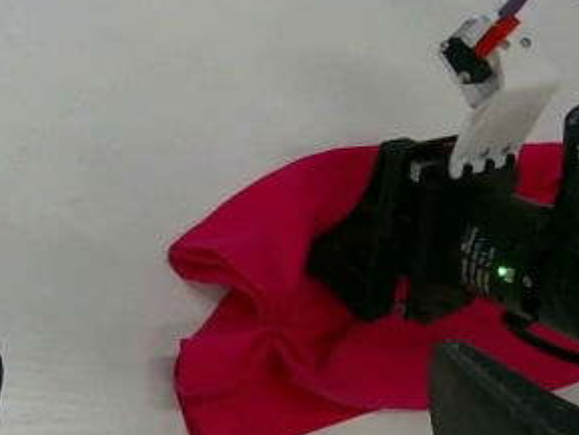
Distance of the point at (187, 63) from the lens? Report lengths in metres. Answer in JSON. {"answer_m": 0.519}
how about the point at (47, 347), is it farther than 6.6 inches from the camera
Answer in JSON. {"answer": true}
